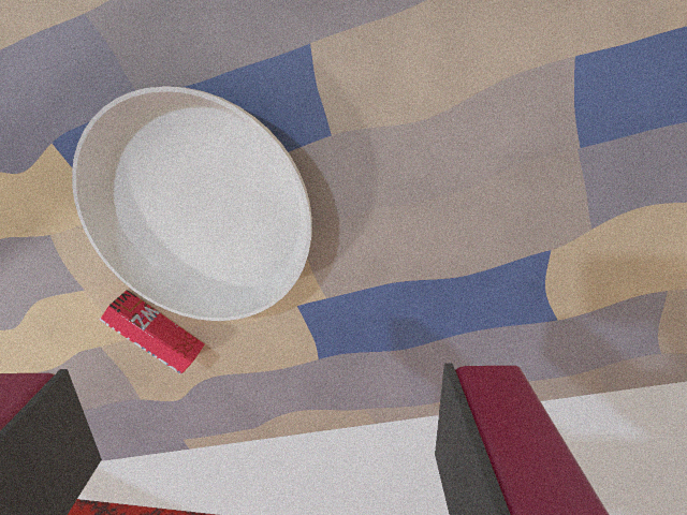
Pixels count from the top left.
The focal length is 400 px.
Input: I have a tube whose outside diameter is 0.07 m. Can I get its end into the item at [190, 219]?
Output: Yes
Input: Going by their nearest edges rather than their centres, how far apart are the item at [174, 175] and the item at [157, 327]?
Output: 0.02 m
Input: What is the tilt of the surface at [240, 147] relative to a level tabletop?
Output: 0 degrees
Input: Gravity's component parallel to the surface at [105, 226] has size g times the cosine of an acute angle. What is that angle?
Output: 28 degrees
